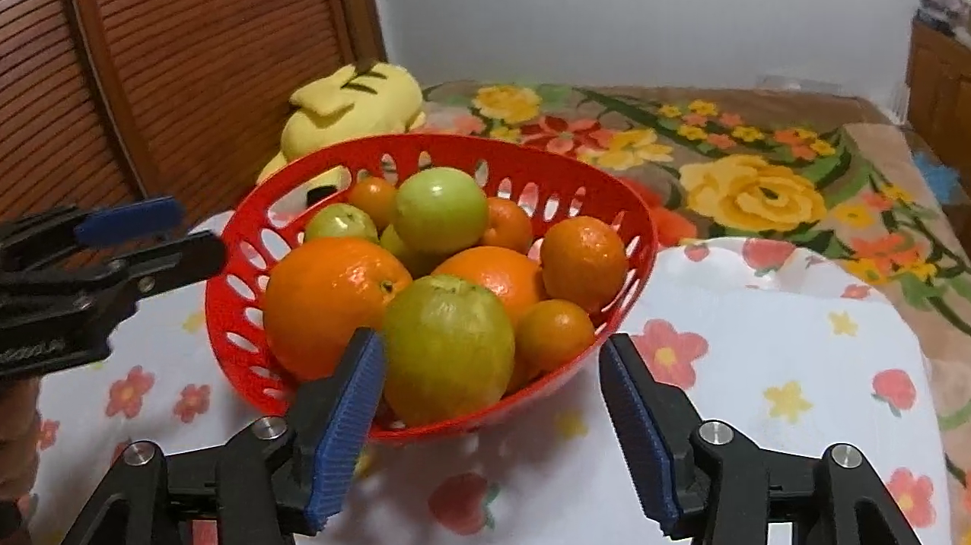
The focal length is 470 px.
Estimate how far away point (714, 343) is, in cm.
26.1
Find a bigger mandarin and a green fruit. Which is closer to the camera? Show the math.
Bigger mandarin: at (332, 288), depth: about 19.8 cm
Green fruit: at (437, 205), depth: about 24.4 cm
Comparison: 19.8 < 24.4
Closer: bigger mandarin
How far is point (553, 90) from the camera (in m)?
1.342
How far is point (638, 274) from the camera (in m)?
0.199
